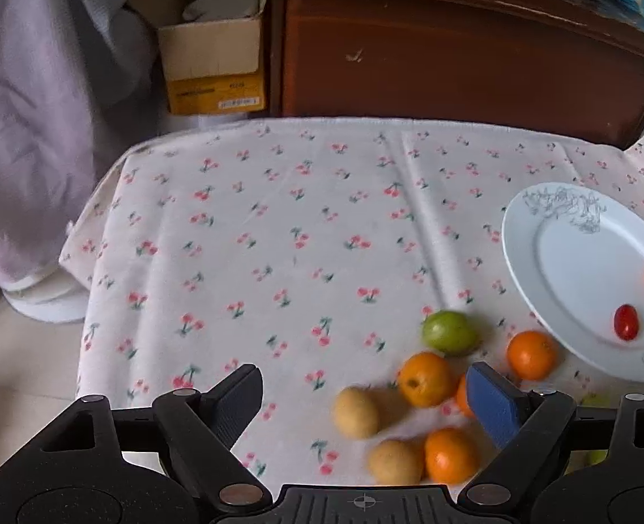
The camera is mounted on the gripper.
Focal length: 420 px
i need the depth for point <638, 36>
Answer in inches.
12 inches
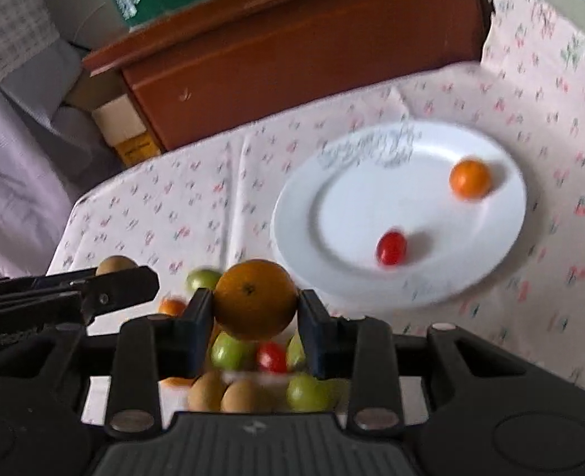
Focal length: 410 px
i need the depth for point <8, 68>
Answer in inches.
20 inches
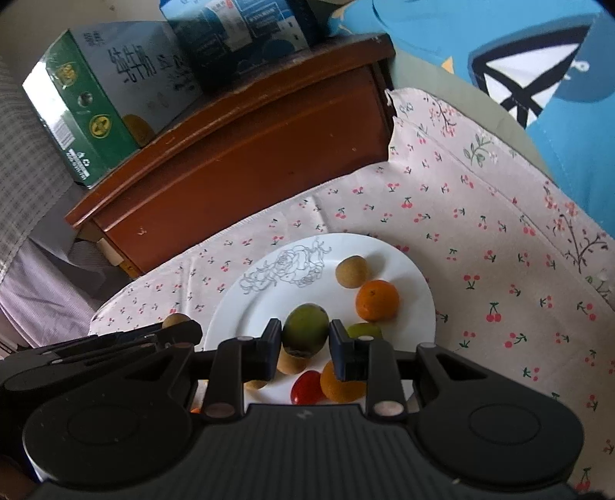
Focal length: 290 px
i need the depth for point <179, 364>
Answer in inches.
3 inches
